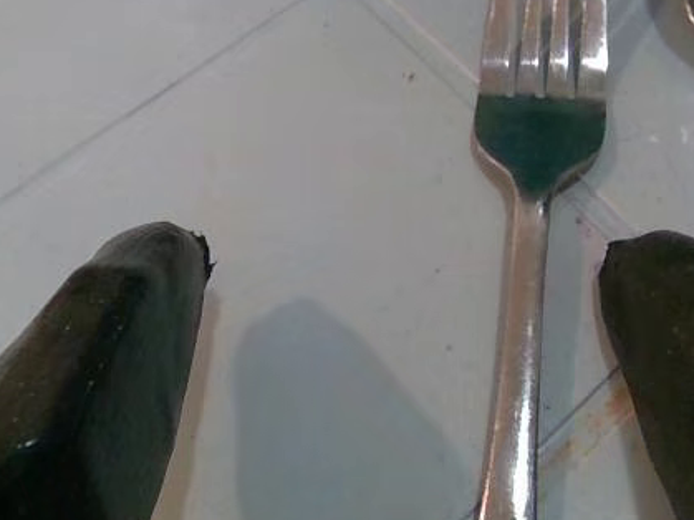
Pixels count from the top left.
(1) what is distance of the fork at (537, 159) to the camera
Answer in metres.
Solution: I'd estimate 0.116 metres.
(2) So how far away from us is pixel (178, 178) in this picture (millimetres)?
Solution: Maybe 135 millimetres.
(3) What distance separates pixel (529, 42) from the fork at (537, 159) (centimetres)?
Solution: Close to 2.9 centimetres.
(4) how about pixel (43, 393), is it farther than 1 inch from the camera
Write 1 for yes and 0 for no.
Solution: 1
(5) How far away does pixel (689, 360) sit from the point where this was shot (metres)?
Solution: 0.077 metres or so.
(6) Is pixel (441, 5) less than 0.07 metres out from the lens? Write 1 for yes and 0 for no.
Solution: 0
